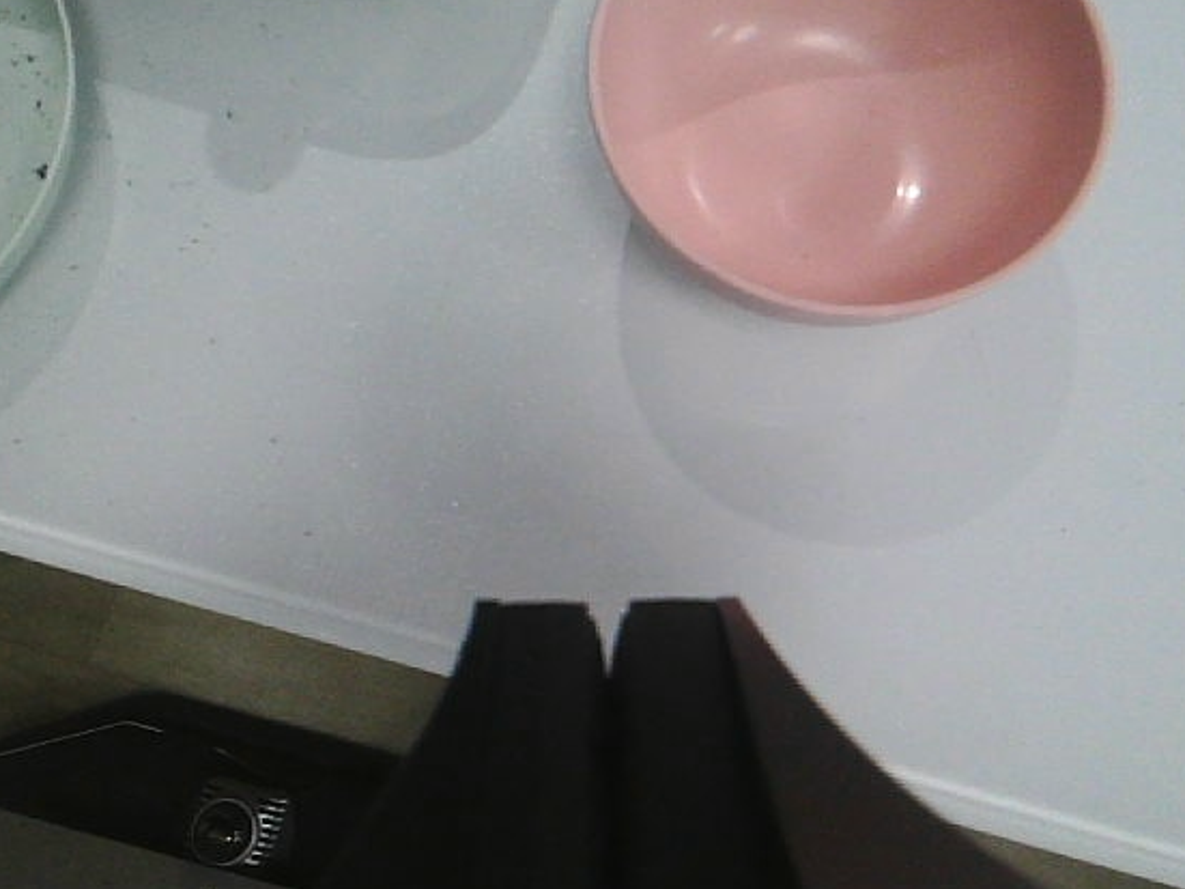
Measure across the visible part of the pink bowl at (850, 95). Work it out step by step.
Physical size ≈ 13.6 cm
Edge pixels: (594, 109), (1106, 109)
Size in the image = 1106 − 594 = 512 px
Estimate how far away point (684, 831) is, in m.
0.077
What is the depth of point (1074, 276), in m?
0.316
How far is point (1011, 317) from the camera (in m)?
0.313
